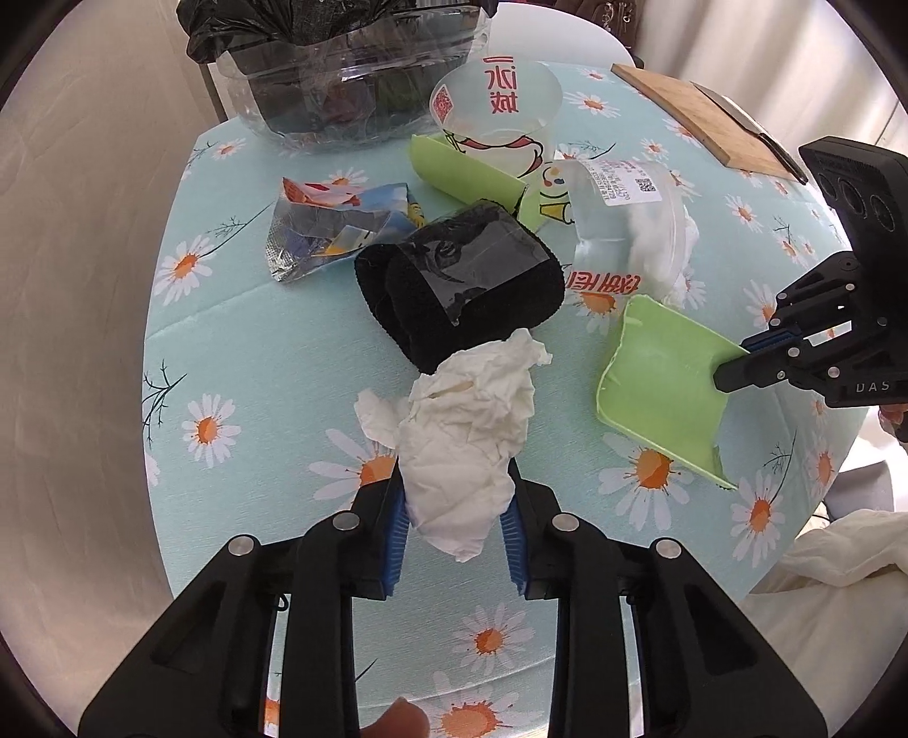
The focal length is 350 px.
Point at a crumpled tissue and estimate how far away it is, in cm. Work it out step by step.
Position in the image: (465, 432)
Edge pixels: (444, 361), (506, 509)
Span in the image = sqrt((506 - 444)^2 + (509 - 361)^2) = 160 px
Actual span ≈ 4.6 cm
Depth = focal length * actual span / span in the image = 350 * 4.6 / 160 = 10.1 cm
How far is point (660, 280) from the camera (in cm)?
14.3
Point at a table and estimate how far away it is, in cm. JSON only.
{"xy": [238, 352], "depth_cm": 16.8}
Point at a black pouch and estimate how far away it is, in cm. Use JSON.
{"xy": [459, 284], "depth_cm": 12.3}
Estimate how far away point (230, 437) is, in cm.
15.1
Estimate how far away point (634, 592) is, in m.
0.062
